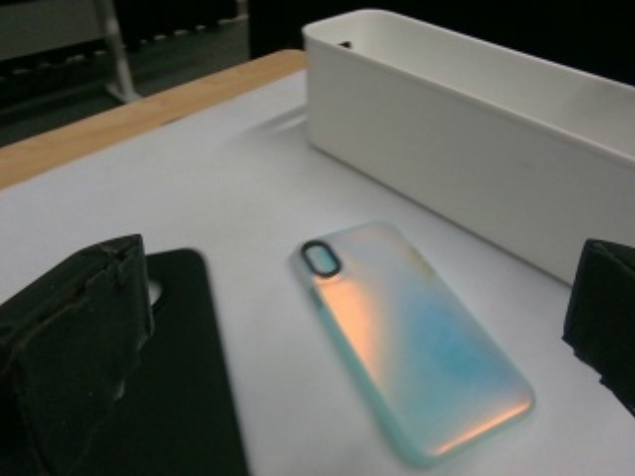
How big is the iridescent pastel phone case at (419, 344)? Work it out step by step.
True span ≈ 14.9 cm
Endpoints: (350, 228), (476, 439)
Span in pixels = √((476 − 350)² + (439 − 228)²) = 246 px
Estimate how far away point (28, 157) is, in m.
0.376
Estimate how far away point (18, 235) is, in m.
0.276
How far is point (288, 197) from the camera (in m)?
0.321
